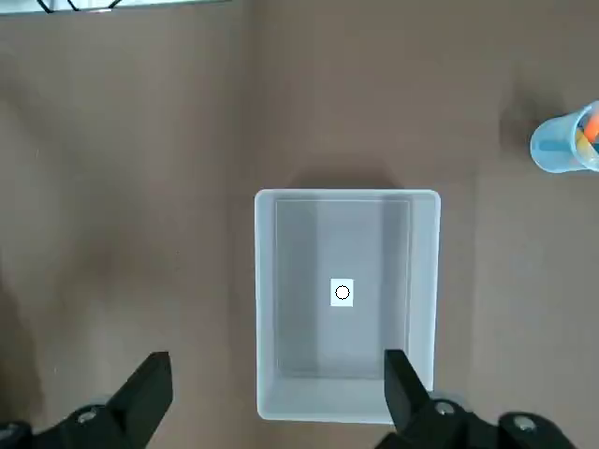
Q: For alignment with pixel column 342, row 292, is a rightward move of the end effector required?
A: Yes.
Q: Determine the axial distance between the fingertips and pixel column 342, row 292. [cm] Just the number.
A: 41.8
